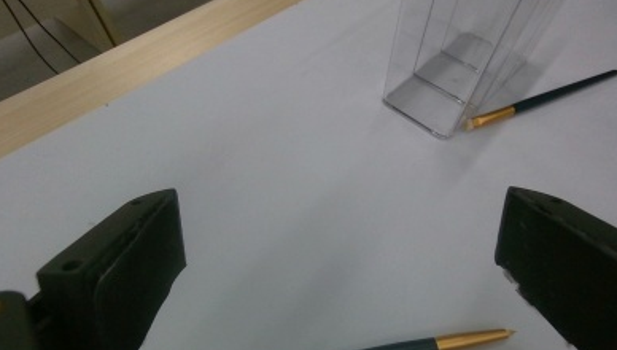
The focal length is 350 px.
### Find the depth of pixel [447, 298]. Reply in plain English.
About 18.1 cm.

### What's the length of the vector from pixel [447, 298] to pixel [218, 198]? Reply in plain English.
~14.5 cm

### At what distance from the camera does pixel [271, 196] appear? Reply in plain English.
Depth: 21.8 cm.

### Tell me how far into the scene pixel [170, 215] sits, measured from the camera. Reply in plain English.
The depth is 8.2 cm.

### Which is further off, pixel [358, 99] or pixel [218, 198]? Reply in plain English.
The farther one is pixel [358, 99].

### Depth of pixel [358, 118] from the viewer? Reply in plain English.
Maybe 25.5 cm.

